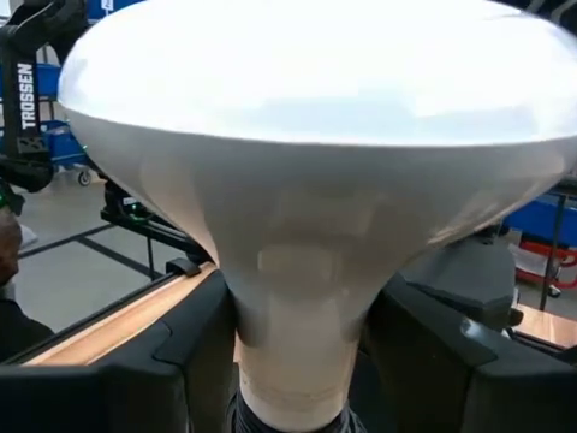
what is distance of the white frosted lightbulb @ [328, 158] to the camera
Answer in centimeters. 5.3
How much larger is the depth of point [125, 337] than that of point [162, 190] in centimeters? 39.4
Work out how far point [429, 268] is from the camera's viewpoint. Answer in centimeters. 24.0
Order point [287, 280] and point [239, 345] by distance to the camera: which is closest? point [287, 280]
camera to point [267, 345] distance pls
Answer in centimeters. 8.9
